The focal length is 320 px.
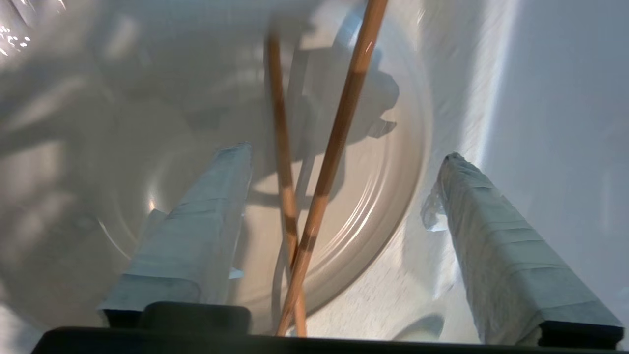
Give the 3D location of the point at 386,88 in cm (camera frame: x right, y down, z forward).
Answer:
(4.3, -5.5, 19.3)

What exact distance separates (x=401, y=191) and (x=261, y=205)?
0.10 meters

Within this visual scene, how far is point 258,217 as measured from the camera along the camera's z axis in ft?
0.65

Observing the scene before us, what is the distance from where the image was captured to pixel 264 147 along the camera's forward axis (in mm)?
179

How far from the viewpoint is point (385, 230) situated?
22.8 centimetres

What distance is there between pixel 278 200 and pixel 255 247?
3.4cm

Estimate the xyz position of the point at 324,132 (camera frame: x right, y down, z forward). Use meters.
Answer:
(0.005, -0.028, 0.192)

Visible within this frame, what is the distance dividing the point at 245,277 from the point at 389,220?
0.11 metres

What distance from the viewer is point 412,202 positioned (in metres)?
0.22

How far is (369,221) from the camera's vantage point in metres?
0.23

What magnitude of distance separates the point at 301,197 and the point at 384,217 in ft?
0.21

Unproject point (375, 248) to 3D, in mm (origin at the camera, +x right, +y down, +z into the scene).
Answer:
(43, 51, 231)

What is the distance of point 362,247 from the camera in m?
0.23

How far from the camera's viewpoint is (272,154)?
0.18 metres

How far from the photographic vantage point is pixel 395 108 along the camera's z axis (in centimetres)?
19.9

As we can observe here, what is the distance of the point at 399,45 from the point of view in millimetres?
184
